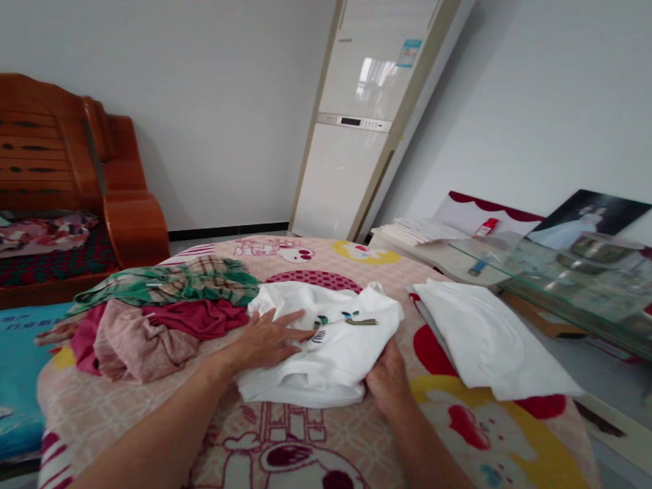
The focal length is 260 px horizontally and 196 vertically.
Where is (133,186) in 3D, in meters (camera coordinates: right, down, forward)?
(-0.836, -0.333, 1.046)

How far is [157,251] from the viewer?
0.777m

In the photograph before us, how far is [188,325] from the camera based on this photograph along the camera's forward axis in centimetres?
38.9

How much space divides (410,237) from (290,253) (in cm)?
63.3

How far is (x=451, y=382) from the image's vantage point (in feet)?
1.460

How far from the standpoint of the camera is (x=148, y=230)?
0.747 metres

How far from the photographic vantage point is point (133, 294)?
39.3 centimetres

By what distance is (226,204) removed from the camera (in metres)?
1.560

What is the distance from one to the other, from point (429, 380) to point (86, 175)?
140.3cm

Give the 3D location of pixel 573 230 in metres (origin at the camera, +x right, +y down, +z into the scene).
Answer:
(0.975, -0.073, 1.127)

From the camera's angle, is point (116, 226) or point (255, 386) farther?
point (116, 226)

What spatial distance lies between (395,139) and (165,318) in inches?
51.74

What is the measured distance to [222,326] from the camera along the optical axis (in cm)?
42.9

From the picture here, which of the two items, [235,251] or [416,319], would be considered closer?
[416,319]

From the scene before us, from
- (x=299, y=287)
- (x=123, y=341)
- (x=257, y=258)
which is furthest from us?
(x=257, y=258)

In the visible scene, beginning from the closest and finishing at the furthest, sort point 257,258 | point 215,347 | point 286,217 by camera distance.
point 215,347, point 257,258, point 286,217

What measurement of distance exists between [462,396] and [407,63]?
1.442 m

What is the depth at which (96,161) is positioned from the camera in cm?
95.6

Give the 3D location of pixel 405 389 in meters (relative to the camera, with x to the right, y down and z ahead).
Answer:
(0.102, 0.253, 0.352)

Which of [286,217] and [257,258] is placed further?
[286,217]

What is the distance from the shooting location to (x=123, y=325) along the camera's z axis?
34.6cm

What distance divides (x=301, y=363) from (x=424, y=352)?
25.3 cm

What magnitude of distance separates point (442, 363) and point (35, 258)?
45.68 inches
